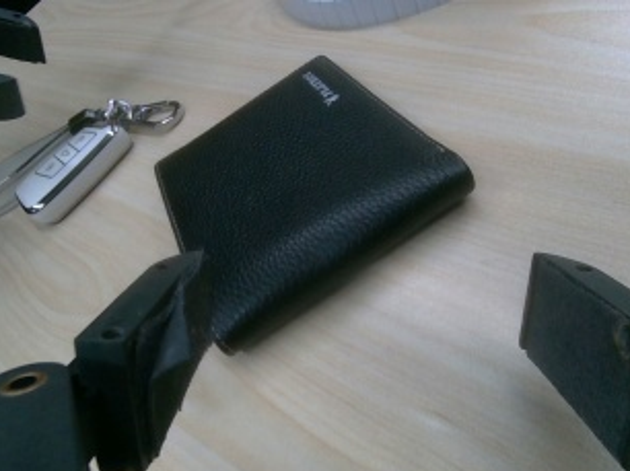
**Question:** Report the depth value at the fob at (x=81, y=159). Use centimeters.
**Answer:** 23.7 cm

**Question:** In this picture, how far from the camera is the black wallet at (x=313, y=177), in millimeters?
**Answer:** 164 mm

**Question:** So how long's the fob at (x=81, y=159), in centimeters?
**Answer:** 6.3 cm

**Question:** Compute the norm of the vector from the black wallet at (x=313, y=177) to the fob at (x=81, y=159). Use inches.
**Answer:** 5.8 in

